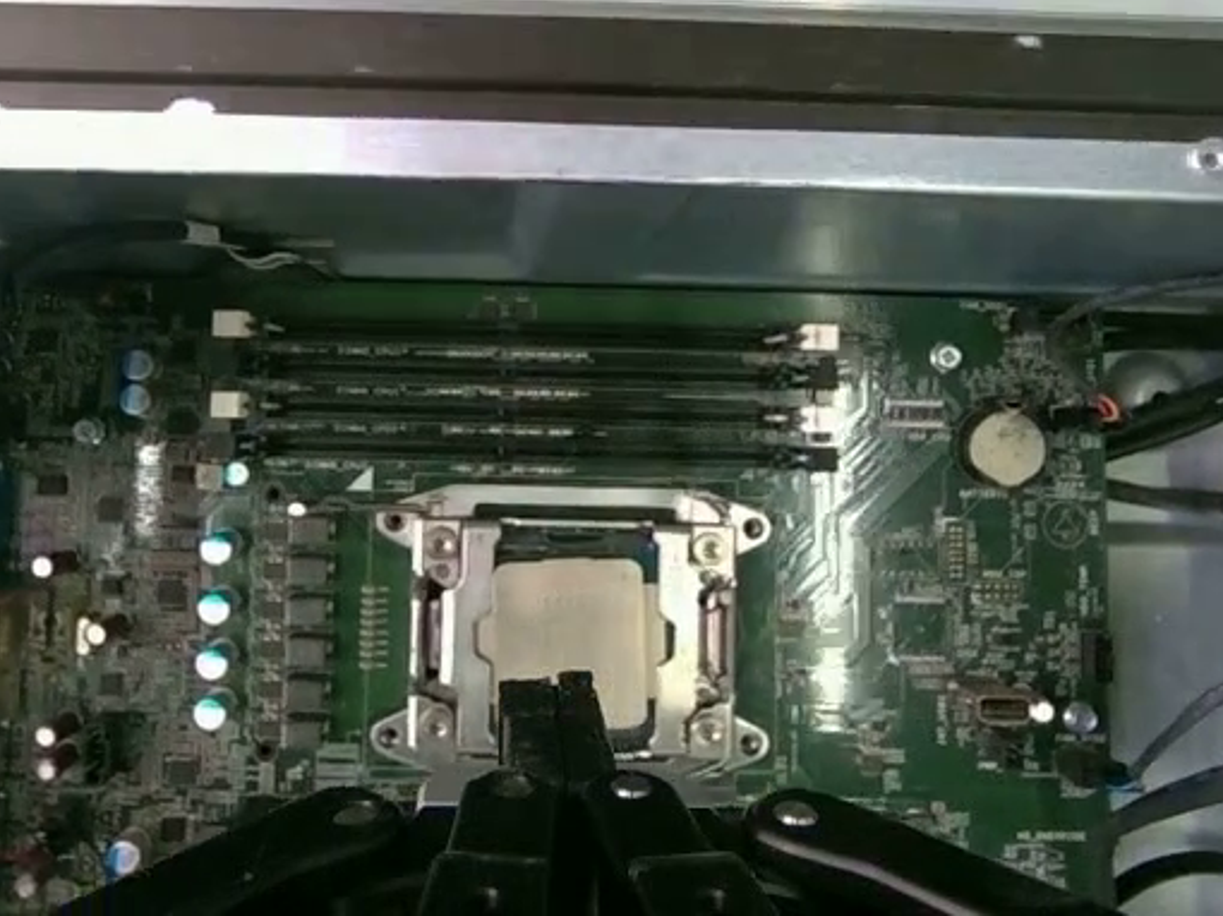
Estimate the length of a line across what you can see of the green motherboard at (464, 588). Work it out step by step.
True size ~ 28.2 cm
Edge pixels: (32, 597), (1104, 575)
Size in the image = sqrt((1104 - 32)**2 + (597 - 575)**2) = 1072 px
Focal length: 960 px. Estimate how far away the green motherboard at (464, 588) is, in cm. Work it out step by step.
Depth = focal length * true size / size in the image = 960 * 28.2 / 1072 = 25.3 cm
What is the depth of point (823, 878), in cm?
10.0
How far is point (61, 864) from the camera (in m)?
0.24
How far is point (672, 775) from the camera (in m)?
0.24
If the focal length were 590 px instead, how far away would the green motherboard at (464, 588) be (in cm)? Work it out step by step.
Depth = focal length * true size / size in the image = 590 * 28.2 / 1072 = 15.5 cm
